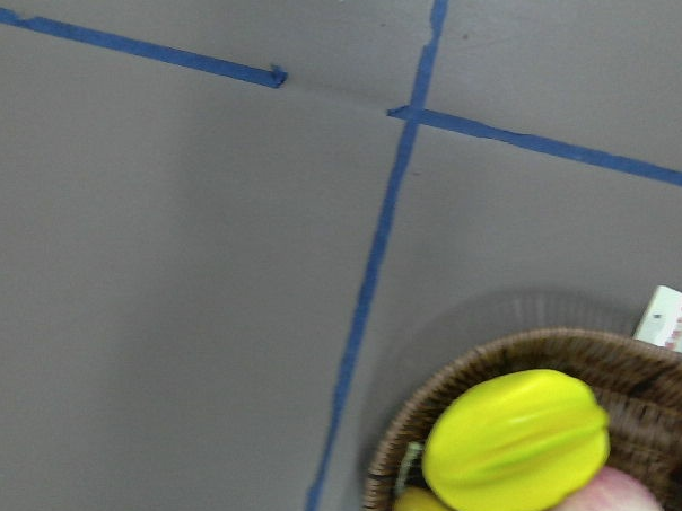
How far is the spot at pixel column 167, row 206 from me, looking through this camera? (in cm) 34.1 centimeters.
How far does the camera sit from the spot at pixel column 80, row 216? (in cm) 34.0 centimeters.
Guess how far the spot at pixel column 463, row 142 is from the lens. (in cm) 34.1 centimeters.
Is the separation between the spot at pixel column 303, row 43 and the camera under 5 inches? No.
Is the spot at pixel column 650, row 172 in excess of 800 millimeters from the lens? No.
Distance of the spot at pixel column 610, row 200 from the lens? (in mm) 342 millimeters.
